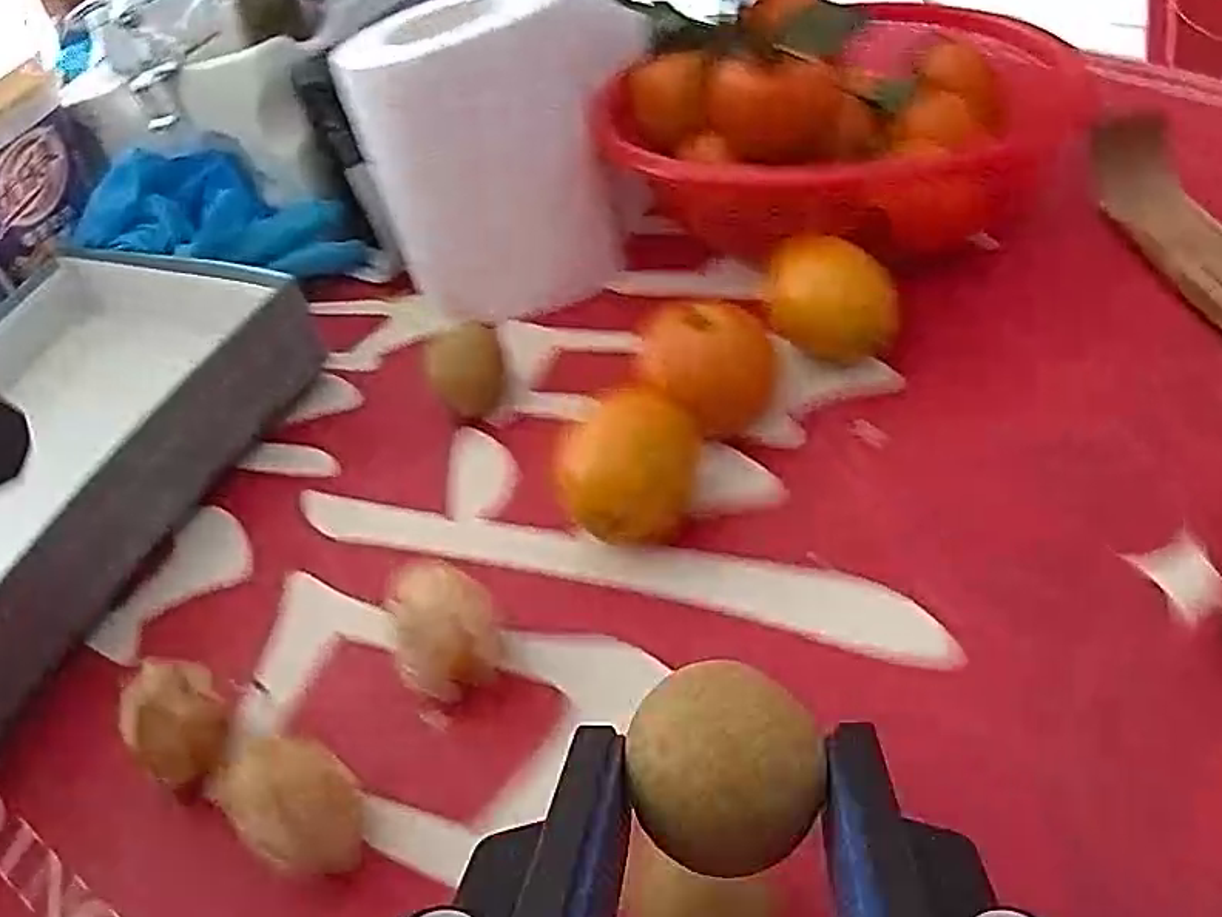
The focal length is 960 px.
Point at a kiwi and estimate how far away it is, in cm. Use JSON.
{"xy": [463, 362], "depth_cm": 26.6}
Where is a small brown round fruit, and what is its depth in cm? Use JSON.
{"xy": [729, 764], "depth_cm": 10.8}
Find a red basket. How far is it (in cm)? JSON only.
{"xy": [909, 207], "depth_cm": 26.2}
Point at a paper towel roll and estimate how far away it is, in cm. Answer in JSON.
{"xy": [463, 96], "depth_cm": 25.7}
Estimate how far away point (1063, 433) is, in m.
0.236
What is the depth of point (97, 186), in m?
0.384
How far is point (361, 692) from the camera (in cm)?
21.3
